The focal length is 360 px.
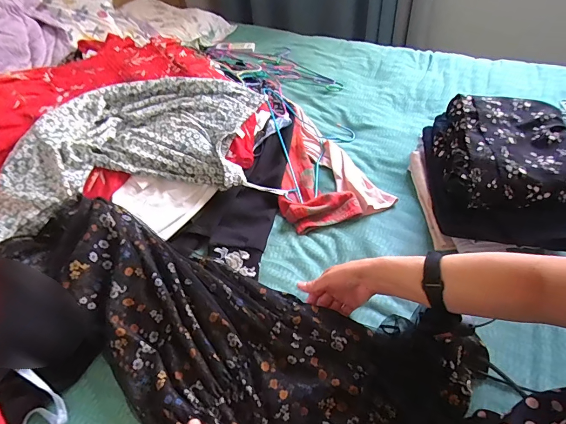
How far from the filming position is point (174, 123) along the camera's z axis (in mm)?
788

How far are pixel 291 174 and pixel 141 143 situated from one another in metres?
0.32

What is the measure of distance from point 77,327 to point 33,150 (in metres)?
0.39

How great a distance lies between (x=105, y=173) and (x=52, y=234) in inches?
6.87

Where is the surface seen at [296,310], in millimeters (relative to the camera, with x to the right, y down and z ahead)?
(21, 147, 532)

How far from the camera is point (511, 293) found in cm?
38.5

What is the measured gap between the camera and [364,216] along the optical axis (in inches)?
27.65

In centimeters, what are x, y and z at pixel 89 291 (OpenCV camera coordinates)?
(-29.0, 12.1, 56.6)

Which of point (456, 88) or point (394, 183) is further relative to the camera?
point (456, 88)

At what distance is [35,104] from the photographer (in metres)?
0.83

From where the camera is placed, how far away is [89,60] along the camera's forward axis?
3.071 feet

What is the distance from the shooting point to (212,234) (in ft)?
2.31

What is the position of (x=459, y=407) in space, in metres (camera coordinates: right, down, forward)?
(0.236, 0.260, 0.458)

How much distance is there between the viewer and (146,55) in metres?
0.98

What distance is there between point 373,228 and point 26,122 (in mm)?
760

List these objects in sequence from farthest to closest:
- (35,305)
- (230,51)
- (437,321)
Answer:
(230,51) → (35,305) → (437,321)

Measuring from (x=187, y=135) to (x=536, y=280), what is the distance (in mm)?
663

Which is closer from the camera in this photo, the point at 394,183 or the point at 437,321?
the point at 437,321

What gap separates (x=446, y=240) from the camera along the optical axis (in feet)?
2.07

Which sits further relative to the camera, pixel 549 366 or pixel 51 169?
pixel 51 169

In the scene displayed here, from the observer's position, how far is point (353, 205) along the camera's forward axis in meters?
0.70

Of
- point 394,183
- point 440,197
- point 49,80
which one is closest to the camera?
point 440,197

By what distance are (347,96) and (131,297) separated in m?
0.78
